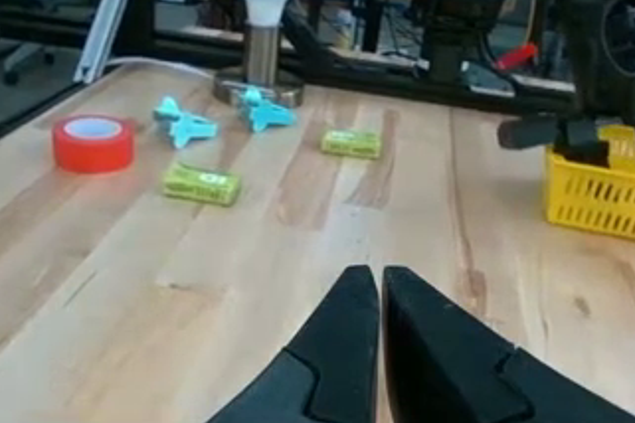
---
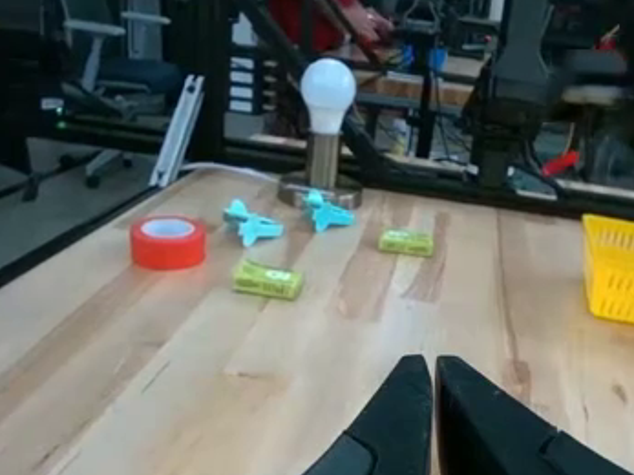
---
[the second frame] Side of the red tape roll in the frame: left.
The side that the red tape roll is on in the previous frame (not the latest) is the left.
